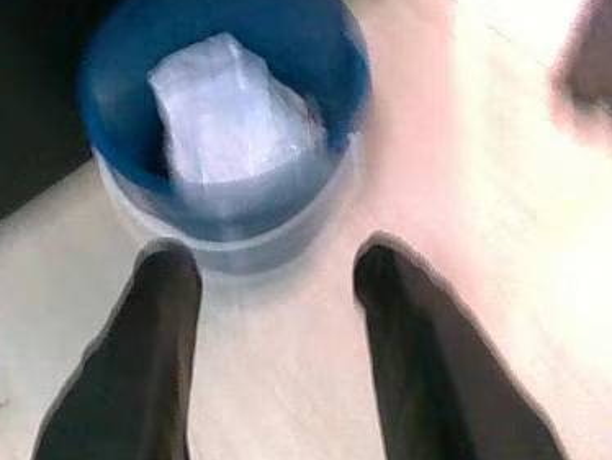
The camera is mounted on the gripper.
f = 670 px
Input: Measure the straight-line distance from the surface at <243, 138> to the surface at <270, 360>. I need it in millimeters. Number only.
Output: 250
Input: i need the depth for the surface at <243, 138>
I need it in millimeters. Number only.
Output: 731
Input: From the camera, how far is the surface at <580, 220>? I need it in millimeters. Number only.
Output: 843
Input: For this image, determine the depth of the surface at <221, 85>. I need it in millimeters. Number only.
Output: 747
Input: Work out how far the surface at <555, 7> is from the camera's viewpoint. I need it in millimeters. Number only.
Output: 1012
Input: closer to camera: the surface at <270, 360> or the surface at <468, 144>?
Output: surface at <270, 360>
